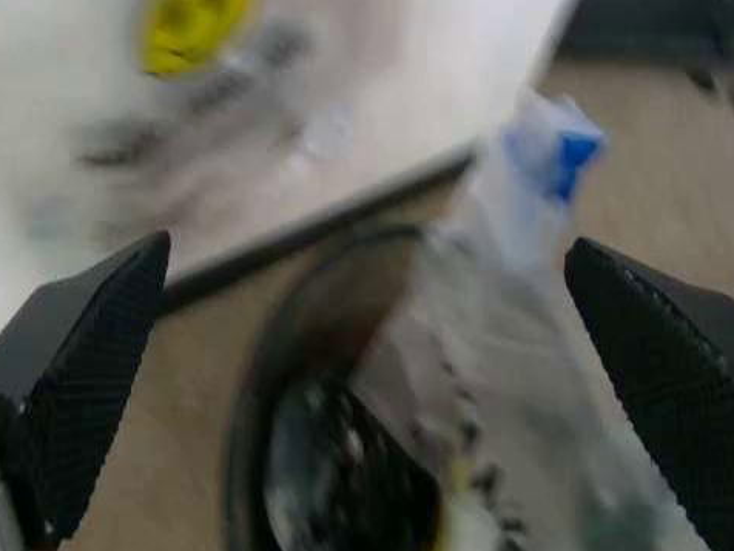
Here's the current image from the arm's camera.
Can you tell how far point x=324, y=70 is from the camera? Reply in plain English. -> Point x=324, y=70 is at a depth of 0.479 meters.
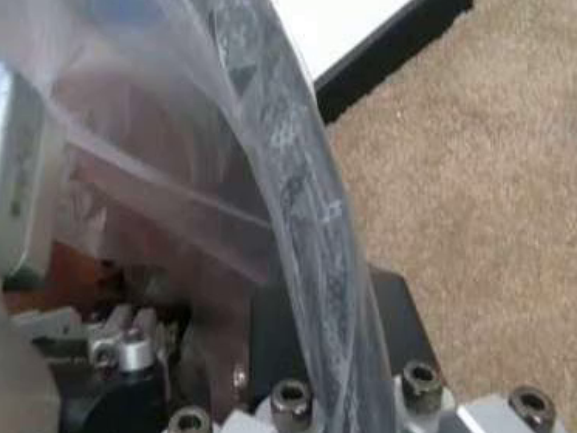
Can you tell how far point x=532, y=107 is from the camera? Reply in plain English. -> Point x=532, y=107 is at a depth of 0.505 meters.
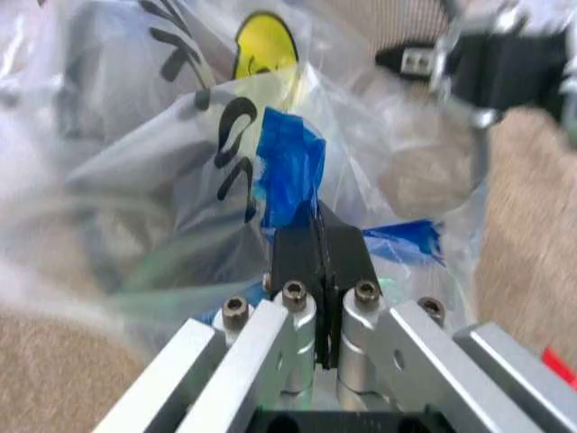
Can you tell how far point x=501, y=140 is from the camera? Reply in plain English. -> Point x=501, y=140 is at a depth of 0.529 meters.
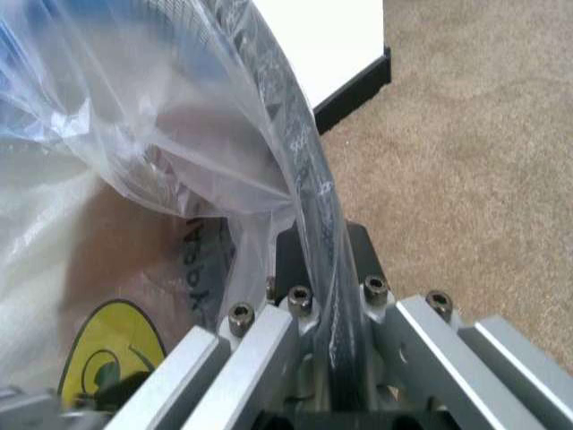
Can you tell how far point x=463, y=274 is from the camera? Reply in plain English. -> Point x=463, y=274 is at a depth of 0.378 meters.
